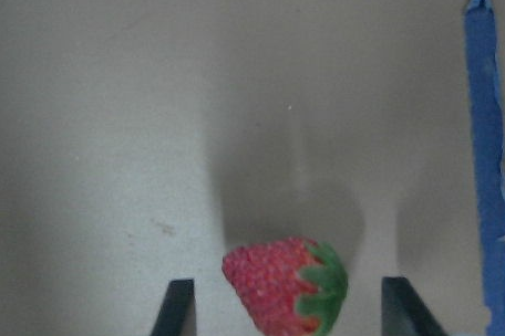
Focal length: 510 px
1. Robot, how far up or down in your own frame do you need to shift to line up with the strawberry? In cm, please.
up: 0.8 centimetres
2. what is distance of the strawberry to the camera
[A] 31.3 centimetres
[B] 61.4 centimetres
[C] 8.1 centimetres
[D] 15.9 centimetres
D
